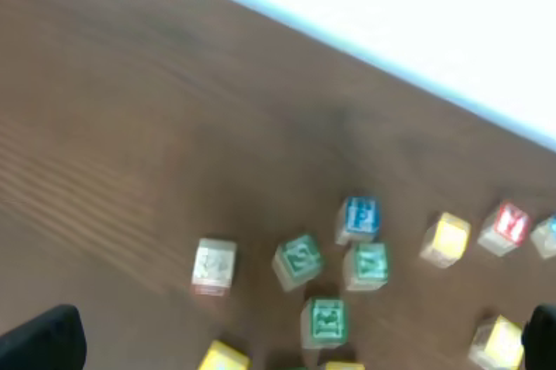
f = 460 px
Operator: Can you tell whether the scattered cubes at pixel (326, 320) is broader than 0.9 inches?
Robot: yep
Operator: Range to the scattered cubes at pixel (326, 320) (inches)? A rough figure will do.
Robot: 14
